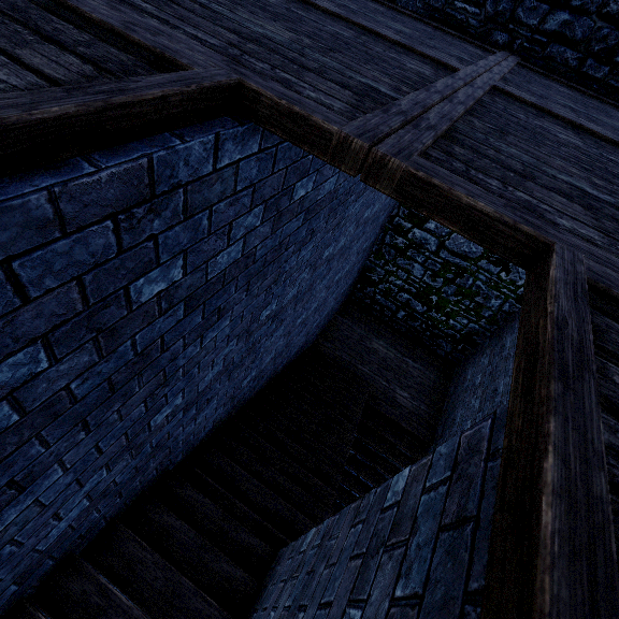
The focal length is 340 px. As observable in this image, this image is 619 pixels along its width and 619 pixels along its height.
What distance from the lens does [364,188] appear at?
4.70m

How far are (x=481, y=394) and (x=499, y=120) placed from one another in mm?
6640

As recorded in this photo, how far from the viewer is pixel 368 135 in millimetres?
1547

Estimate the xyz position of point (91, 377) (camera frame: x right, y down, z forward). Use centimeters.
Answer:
(-108, 34, 167)

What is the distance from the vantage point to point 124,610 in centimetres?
253

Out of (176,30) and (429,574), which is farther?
(176,30)

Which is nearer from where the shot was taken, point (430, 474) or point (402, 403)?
point (430, 474)

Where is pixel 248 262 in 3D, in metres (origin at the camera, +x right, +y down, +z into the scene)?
(-0.46, -0.35, 2.61)

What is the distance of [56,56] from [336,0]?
477 cm

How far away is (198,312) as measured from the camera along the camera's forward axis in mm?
2312

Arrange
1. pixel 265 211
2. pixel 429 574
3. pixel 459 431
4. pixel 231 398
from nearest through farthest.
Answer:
pixel 429 574 < pixel 265 211 < pixel 231 398 < pixel 459 431

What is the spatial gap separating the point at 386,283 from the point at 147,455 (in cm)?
854

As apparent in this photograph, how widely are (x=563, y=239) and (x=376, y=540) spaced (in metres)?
1.43

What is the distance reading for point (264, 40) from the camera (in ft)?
7.48

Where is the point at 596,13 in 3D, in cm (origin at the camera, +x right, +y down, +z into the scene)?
(444, -457, 556)

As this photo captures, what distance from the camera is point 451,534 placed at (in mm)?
955

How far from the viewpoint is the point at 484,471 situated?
100 centimetres

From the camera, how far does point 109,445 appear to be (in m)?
2.22

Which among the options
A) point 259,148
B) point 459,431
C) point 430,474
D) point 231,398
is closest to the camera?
point 430,474

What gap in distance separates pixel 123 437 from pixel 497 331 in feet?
31.0

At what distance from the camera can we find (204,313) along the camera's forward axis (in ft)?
7.91

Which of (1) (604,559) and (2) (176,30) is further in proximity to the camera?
(2) (176,30)

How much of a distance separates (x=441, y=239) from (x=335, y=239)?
504cm
